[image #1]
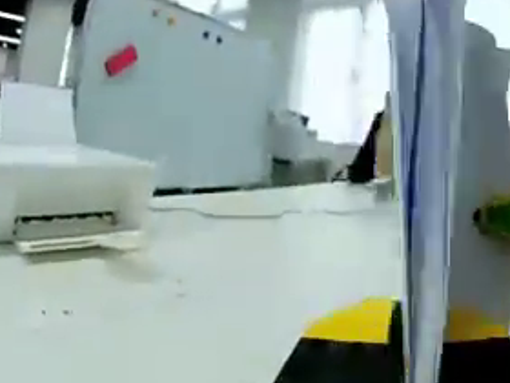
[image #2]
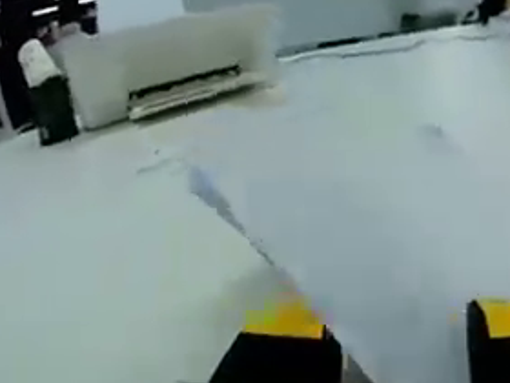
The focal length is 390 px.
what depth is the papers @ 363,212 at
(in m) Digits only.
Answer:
0.22
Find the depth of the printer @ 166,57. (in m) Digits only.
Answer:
0.66
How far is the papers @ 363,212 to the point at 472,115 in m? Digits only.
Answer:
0.20
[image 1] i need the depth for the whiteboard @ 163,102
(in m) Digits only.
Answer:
1.22
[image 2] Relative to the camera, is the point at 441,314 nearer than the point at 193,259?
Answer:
yes
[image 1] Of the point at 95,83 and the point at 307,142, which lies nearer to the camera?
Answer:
point at 95,83
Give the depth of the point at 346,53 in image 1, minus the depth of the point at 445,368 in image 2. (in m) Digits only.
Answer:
2.59
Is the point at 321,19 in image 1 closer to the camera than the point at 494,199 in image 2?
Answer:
no
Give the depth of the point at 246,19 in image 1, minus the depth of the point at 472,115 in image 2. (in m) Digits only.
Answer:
3.07
